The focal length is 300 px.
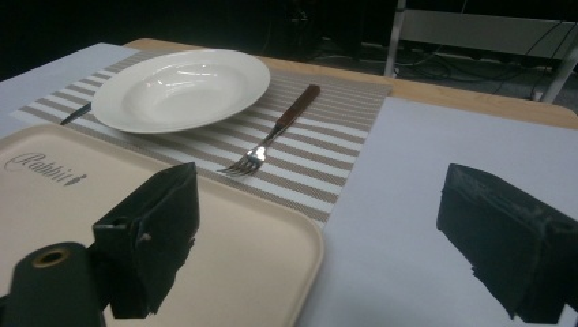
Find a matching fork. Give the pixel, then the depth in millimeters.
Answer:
[273, 134], 334 millimeters

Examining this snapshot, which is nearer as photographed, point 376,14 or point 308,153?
point 308,153

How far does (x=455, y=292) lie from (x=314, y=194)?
128mm

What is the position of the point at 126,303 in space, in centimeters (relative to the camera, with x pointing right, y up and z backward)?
(-3.6, -3.1, -6.5)

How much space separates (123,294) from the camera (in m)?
0.065

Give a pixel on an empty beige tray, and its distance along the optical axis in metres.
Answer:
(82, 205), 0.266 metres

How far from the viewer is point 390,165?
291 mm

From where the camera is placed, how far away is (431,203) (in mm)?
253

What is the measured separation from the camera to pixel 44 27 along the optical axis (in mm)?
612

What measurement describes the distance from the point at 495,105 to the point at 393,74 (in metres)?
1.411

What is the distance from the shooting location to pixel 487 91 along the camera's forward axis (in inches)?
62.02

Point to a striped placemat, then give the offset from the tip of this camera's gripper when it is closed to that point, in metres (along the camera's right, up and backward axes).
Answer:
(321, 146), offset (0.026, 0.025, -0.206)

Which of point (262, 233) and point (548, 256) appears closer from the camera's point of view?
point (548, 256)

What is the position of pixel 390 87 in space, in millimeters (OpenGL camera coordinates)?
(147, 109, -427)

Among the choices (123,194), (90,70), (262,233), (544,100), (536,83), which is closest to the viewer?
(262,233)

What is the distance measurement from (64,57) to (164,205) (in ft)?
2.094

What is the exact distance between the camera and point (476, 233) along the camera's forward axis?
0.079 m

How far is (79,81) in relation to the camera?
0.466 meters

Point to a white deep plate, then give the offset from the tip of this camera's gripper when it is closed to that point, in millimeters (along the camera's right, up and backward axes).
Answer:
(180, 87), offset (-160, 112, -302)

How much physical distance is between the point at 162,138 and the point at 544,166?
0.395m

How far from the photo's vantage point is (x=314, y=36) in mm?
1995
